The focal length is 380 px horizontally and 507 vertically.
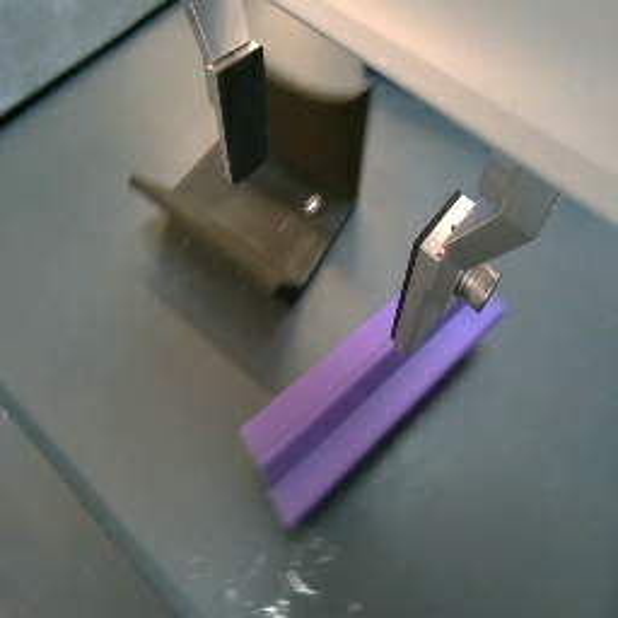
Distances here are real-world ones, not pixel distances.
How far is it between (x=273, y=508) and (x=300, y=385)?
50mm

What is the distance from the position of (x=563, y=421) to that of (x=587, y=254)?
10.7cm

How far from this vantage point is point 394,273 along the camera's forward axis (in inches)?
10.13

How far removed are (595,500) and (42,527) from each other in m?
0.27

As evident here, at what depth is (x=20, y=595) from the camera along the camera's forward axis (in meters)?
0.15

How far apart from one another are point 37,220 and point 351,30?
0.930 ft

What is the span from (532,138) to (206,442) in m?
0.19

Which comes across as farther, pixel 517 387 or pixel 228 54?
pixel 517 387

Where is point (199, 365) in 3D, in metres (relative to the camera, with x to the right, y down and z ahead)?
(-0.062, 0.026, 0.228)

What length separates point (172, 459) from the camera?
204mm

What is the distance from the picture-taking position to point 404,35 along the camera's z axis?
0.08m

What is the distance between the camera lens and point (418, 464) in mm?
204

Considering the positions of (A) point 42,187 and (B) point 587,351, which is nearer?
(B) point 587,351

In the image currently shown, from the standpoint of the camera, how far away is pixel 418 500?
19.6 cm

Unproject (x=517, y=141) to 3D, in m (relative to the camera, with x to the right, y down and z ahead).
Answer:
(0.039, -0.023, 0.067)

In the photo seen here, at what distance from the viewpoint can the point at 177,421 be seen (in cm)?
21.4

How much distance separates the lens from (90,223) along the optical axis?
0.906ft

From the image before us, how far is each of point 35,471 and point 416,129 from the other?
322 millimetres

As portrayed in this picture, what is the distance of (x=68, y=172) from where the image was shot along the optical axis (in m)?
0.30

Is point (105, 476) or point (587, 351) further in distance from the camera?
point (587, 351)

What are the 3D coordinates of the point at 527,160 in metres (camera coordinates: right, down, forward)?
(0.040, -0.020, 0.067)

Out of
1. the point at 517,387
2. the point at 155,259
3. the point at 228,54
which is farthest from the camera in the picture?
the point at 155,259

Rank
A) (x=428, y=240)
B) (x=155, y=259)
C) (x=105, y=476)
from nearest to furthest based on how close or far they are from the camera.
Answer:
1. (x=428, y=240)
2. (x=105, y=476)
3. (x=155, y=259)
